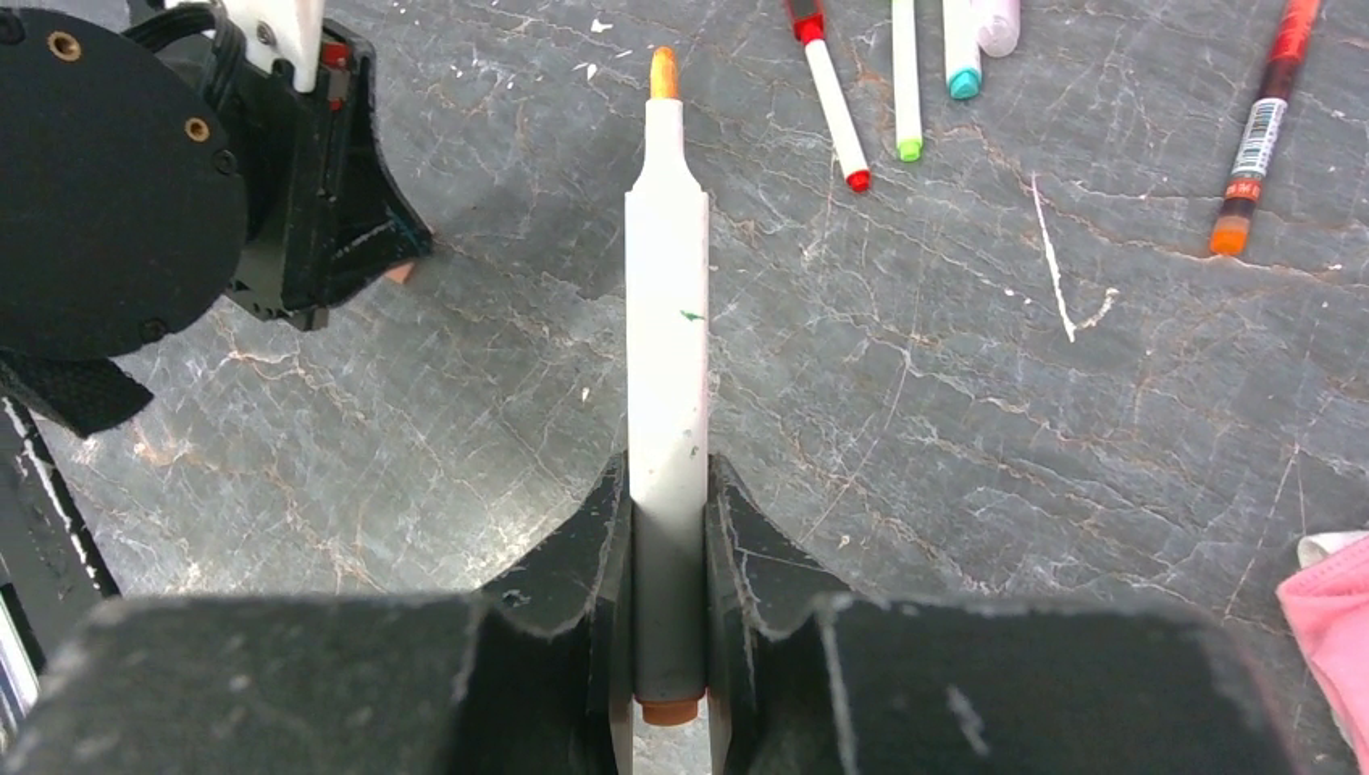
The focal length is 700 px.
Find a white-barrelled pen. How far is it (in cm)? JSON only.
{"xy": [667, 201], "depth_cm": 10.4}
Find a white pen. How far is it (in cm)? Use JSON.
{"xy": [914, 112], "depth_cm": 27.8}
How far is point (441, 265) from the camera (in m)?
0.33
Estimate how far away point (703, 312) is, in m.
0.11
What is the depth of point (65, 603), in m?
0.33
